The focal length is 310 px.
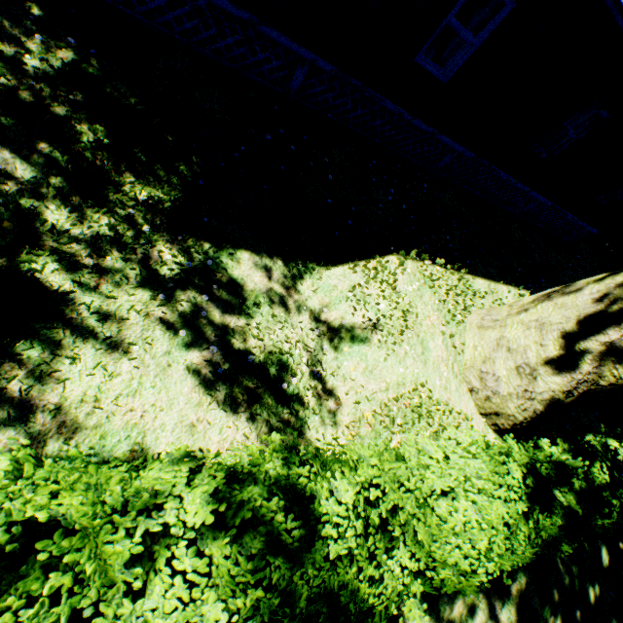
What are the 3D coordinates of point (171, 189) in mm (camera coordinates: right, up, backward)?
(-2025, 1771, -4516)

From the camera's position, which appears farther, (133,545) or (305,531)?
(305,531)

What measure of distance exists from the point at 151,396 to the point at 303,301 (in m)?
2.57

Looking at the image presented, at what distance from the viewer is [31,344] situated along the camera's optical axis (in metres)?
3.05

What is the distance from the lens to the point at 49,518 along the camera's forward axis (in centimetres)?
146

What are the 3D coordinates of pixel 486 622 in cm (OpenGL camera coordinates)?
(252, -449, -449)

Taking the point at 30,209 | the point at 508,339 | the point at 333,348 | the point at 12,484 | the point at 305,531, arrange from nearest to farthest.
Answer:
1. the point at 12,484
2. the point at 305,531
3. the point at 30,209
4. the point at 333,348
5. the point at 508,339

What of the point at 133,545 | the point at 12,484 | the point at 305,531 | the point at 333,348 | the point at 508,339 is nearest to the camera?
the point at 12,484

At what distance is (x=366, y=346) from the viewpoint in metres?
5.02

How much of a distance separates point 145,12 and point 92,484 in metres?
7.83

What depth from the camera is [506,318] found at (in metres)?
6.01

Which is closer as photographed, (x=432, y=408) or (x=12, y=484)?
(x=12, y=484)

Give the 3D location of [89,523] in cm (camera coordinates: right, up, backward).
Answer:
(-113, -107, -158)

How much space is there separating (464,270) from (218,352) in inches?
235

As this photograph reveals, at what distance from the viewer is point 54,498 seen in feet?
5.56

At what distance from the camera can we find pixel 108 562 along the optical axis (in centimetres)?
160

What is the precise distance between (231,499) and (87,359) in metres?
2.36

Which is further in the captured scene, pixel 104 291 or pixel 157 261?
pixel 157 261

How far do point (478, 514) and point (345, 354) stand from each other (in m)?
2.57

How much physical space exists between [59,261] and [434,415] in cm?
546

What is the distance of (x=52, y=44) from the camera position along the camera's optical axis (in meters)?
4.47

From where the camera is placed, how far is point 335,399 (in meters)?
4.64

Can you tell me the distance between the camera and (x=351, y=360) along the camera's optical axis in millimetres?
4895
